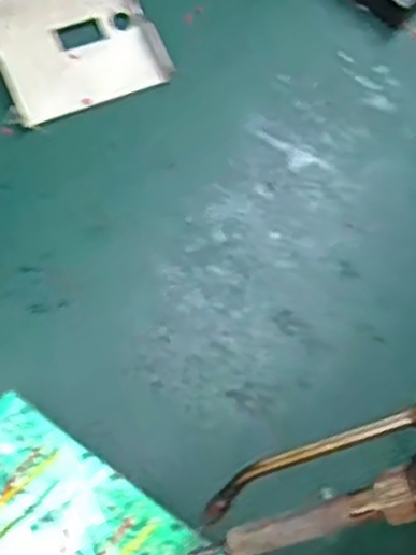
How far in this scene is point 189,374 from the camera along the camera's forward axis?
323 mm

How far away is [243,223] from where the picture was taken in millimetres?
348

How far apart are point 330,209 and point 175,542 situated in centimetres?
15.5

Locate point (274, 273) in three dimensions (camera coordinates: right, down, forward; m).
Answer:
(0.027, -0.002, 0.340)

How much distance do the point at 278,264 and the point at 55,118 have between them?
113 mm

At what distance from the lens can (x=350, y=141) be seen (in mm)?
363

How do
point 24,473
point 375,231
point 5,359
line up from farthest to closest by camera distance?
1. point 375,231
2. point 5,359
3. point 24,473

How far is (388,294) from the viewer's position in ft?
1.118

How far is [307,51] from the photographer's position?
0.378 m

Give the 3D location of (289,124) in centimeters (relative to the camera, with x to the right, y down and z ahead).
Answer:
(3.7, -6.9, 36.6)

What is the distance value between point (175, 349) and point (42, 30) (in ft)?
0.502

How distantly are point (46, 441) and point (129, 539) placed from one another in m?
0.039

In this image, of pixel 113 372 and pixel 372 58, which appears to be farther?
pixel 372 58

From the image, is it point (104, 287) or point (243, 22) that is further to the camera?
point (243, 22)

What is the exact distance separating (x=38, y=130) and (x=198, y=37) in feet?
0.284

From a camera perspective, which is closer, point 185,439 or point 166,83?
point 185,439

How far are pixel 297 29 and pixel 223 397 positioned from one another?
6.96 inches

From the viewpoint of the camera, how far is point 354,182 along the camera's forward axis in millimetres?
355

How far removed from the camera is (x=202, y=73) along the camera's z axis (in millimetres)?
363

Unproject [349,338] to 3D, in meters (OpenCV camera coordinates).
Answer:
(0.056, 0.024, 0.331)

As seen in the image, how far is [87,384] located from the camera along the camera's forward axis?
0.318 meters

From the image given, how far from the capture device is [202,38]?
14.55 inches

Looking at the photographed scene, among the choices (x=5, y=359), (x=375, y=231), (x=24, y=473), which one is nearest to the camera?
(x=24, y=473)
